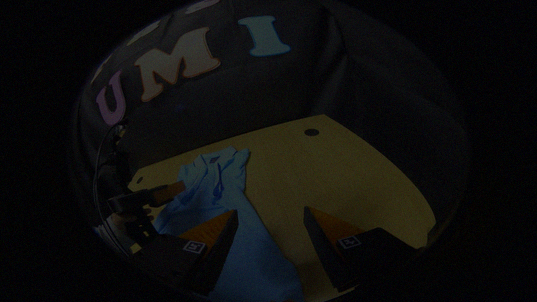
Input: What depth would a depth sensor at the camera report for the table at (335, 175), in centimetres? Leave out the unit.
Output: 28.3
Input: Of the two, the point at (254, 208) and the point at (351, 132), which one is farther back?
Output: point at (351, 132)
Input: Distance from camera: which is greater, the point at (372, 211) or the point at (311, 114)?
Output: point at (311, 114)
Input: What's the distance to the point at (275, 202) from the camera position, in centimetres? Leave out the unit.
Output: 26.3
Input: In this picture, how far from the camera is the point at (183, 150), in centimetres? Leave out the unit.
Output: 52.5
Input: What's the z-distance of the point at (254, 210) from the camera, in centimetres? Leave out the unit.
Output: 24.9
